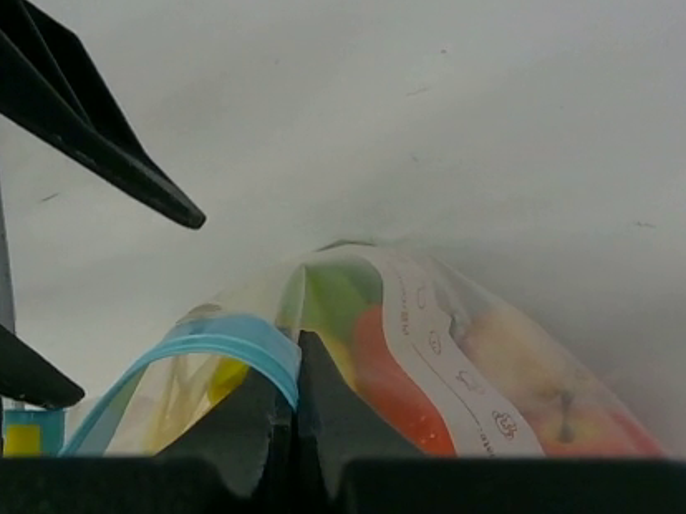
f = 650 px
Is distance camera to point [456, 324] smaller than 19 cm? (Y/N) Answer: N.
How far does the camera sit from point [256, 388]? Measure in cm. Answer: 10.4 cm.
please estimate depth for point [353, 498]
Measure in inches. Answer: 1.4 in.
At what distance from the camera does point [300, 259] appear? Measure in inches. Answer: 15.6 in.
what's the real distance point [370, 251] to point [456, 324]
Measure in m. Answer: 0.073 m.
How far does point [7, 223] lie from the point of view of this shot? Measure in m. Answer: 0.475 m.
